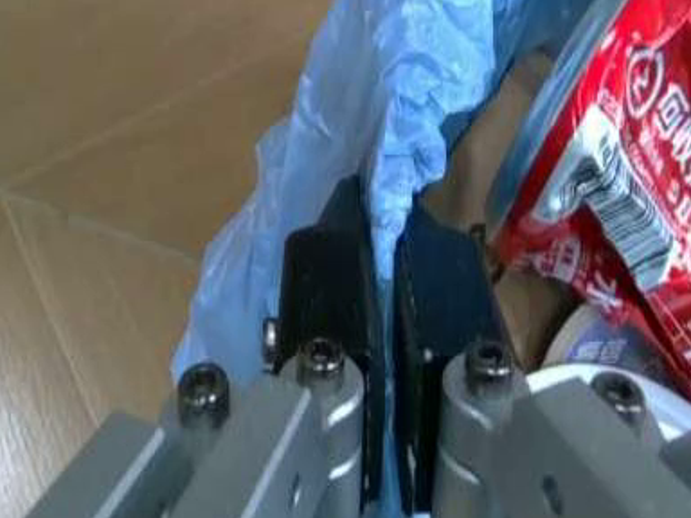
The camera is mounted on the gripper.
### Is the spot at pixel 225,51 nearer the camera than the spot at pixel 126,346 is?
no

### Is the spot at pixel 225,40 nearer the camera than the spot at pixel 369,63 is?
no

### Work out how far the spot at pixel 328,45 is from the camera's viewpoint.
about 0.125 m

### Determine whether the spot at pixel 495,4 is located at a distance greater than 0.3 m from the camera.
no

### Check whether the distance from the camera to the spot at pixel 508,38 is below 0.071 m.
no

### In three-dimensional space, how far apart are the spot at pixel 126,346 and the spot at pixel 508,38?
about 0.327 m

